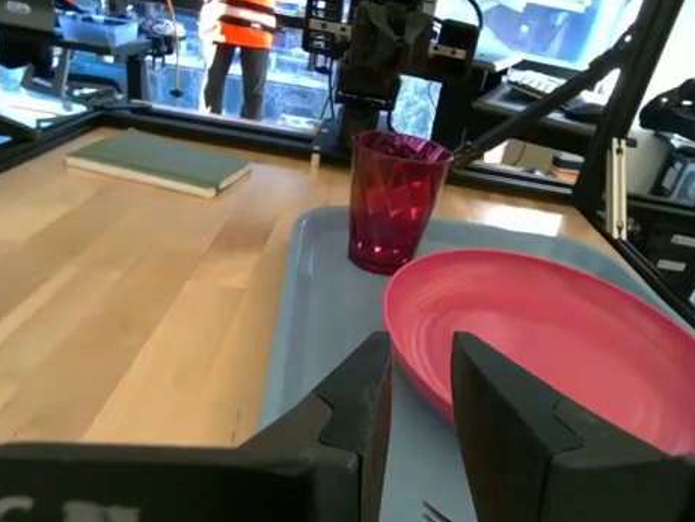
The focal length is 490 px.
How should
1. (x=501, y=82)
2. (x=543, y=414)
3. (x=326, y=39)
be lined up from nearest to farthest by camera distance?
(x=543, y=414) → (x=326, y=39) → (x=501, y=82)

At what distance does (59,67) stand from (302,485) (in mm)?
3365

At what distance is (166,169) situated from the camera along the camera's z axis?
0.597 metres

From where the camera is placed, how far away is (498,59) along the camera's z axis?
49.01 inches

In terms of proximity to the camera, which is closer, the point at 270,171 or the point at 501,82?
the point at 270,171

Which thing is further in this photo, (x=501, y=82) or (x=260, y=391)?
(x=501, y=82)

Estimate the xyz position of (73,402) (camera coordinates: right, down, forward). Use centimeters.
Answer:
(-15.8, 8.1, 28.7)

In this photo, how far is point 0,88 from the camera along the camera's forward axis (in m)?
3.023

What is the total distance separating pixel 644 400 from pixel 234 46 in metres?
3.232

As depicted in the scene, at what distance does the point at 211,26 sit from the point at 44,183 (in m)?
2.896

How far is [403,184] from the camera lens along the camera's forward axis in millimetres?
413

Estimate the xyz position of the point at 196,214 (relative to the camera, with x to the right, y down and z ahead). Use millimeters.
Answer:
(-160, -49, 532)

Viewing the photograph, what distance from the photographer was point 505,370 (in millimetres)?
82

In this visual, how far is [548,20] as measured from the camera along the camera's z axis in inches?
128.57

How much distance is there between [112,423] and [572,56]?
3.775 meters

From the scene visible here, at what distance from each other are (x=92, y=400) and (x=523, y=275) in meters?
0.358

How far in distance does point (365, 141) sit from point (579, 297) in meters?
0.245

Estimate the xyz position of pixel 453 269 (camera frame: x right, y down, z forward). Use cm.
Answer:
(9.6, 0.8, 44.0)

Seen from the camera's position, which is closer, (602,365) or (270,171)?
(602,365)

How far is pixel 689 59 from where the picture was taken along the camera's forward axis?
2.502 meters

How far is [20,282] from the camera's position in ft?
1.248

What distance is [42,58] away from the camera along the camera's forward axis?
2596 mm

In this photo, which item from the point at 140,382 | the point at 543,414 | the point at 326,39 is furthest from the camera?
the point at 326,39
